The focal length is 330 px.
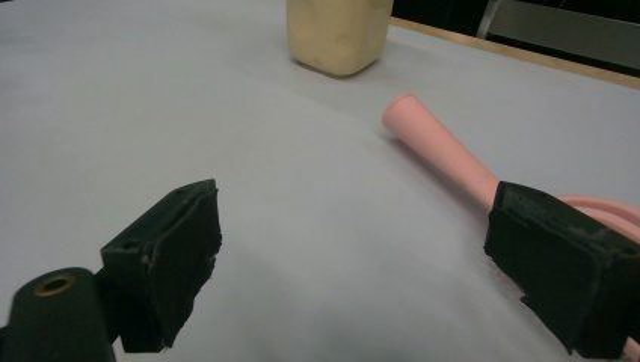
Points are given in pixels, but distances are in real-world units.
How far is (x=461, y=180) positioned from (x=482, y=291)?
0.062 meters

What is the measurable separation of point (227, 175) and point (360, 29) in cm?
17.4

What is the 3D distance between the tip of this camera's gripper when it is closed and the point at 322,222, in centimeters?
8.3

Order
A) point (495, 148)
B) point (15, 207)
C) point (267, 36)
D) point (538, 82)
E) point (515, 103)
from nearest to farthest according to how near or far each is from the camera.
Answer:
point (15, 207)
point (495, 148)
point (515, 103)
point (538, 82)
point (267, 36)

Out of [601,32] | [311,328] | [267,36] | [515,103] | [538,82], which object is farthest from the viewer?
[601,32]

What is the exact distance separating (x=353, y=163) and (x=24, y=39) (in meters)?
0.390

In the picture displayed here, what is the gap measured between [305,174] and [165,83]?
0.573 feet

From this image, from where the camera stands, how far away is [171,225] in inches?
2.69

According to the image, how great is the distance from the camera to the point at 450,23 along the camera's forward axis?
5.107ft

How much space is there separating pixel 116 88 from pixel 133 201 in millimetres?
150

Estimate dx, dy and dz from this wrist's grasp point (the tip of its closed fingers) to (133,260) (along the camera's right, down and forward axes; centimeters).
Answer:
(-4.2, 0.8, -5.3)

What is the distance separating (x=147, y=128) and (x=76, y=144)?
48mm

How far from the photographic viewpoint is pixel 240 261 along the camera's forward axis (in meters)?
0.172

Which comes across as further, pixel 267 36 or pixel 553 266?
pixel 267 36

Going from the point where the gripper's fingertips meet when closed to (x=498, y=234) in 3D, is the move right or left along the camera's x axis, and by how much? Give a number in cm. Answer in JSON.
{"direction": "right", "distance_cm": 3.9}

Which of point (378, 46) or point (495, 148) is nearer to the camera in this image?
point (495, 148)

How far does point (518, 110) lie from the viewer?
29.4 centimetres

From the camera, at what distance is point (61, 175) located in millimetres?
211

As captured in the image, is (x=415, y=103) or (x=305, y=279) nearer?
(x=305, y=279)

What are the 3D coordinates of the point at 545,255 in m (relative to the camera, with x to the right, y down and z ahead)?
(0.050, 0.017, 0.072)

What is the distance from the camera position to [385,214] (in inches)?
7.86

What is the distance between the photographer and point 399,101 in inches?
8.95

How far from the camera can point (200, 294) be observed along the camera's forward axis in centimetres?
15.7

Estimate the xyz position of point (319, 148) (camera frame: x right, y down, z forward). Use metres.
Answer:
(0.000, -0.024, 0.242)

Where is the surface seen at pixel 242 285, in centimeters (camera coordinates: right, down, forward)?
(-3.8, 5.2, 16.3)

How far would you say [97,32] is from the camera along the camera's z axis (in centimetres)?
37.7

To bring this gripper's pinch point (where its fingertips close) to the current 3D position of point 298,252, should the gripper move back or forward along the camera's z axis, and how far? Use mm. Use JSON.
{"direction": "forward", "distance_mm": 65}
